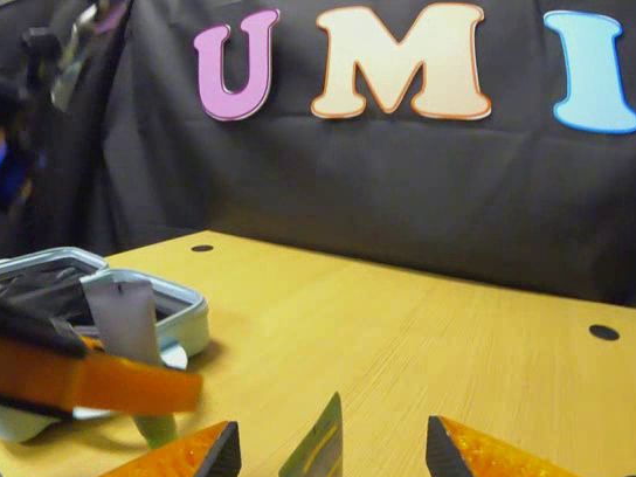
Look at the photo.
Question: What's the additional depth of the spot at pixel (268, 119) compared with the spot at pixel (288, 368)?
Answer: 0.397 meters

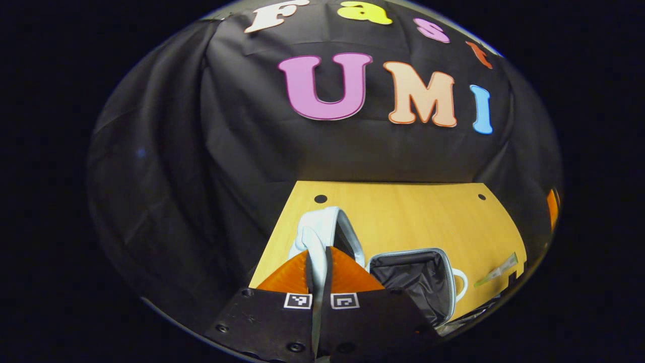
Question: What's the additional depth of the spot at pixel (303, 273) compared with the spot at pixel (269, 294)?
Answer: 0.032 meters

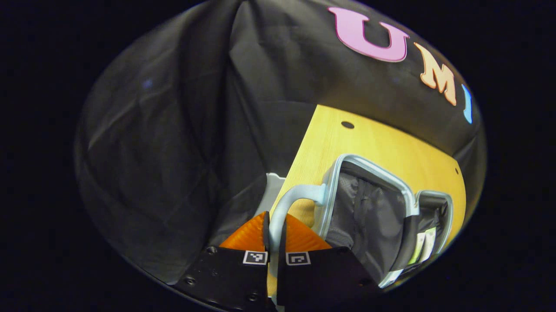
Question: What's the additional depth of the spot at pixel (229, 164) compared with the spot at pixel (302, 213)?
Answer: 0.450 meters

